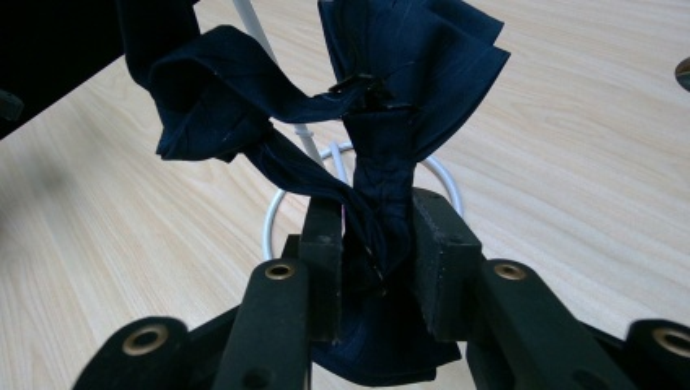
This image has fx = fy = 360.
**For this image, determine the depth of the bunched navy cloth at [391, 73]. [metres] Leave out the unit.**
0.090

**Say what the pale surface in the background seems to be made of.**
Wood or wood-look laminate

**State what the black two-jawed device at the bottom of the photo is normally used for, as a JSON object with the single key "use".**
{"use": "gripping and holding objects"}

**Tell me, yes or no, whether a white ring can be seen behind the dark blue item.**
Yes, part of a white ring is visible behind it.

